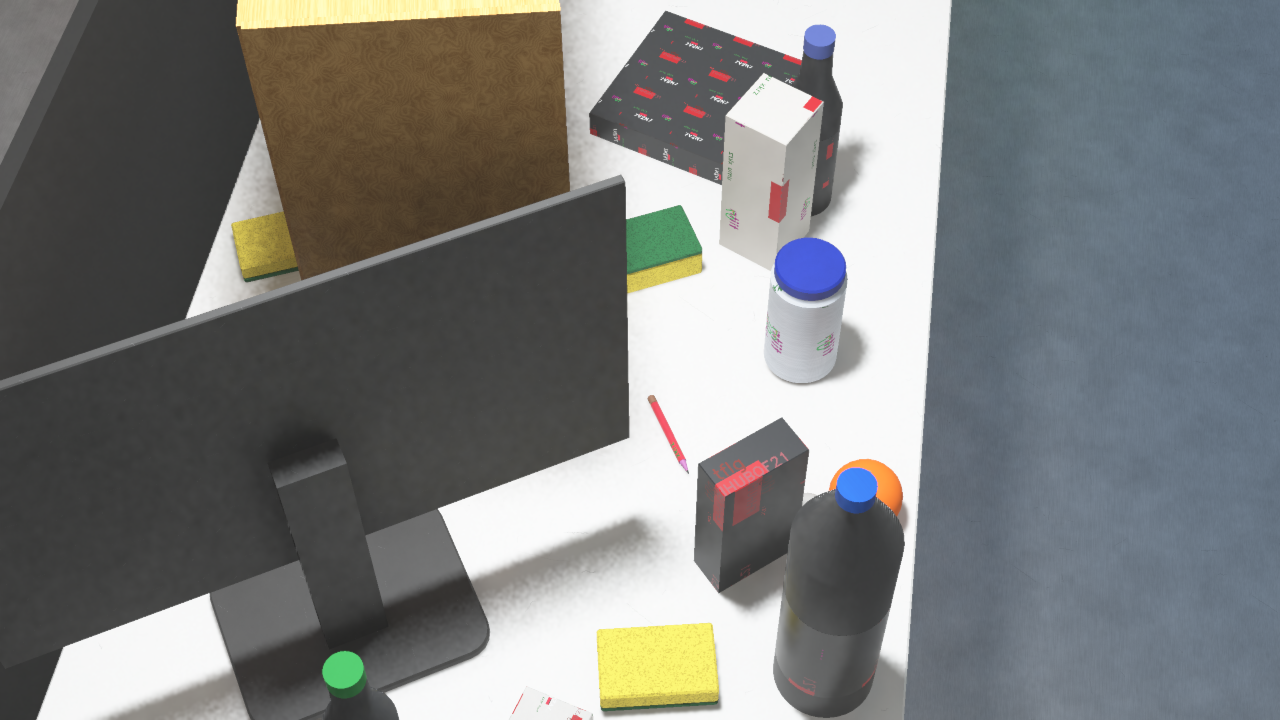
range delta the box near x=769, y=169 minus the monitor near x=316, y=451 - 34 cm.
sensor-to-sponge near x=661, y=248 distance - 178 cm.
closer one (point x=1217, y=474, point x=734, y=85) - Point x=734, y=85.
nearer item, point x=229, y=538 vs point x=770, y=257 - Point x=229, y=538.
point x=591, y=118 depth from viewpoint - 190 cm.
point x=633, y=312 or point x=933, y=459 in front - Point x=633, y=312.
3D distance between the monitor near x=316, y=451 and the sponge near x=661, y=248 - 54 cm.
